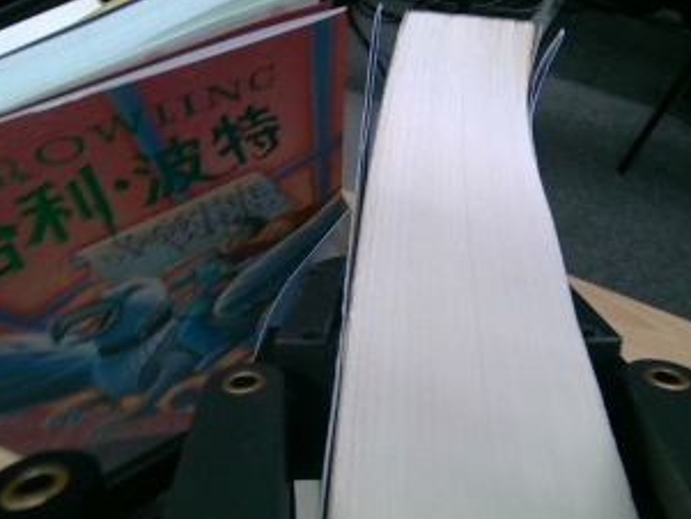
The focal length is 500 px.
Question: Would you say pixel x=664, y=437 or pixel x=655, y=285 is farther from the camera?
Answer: Farther: pixel x=655, y=285

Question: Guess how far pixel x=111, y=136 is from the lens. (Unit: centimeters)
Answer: About 15.0 cm from the camera.

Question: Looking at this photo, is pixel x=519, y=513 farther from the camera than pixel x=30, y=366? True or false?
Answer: False

